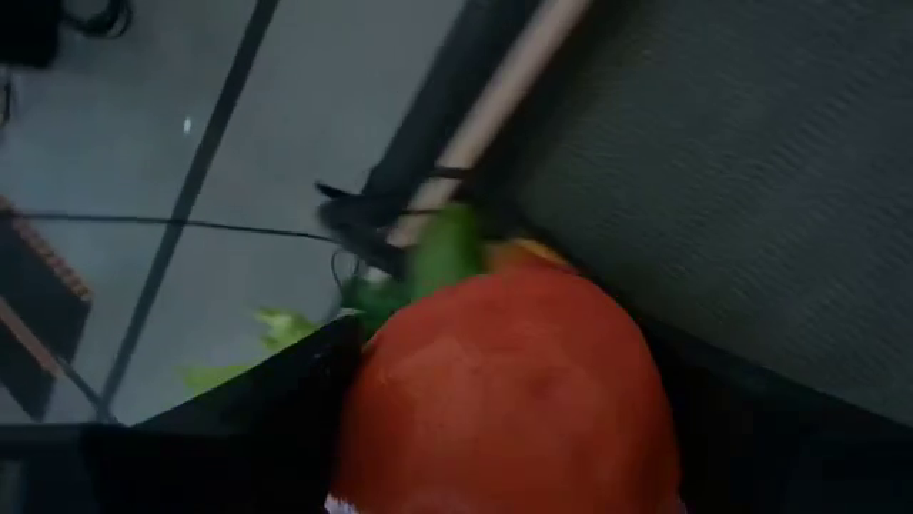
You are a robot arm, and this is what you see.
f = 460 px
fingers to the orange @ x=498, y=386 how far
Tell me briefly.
The gap from the gripper tips to the orange @ x=498, y=386 is around 3.6 centimeters.

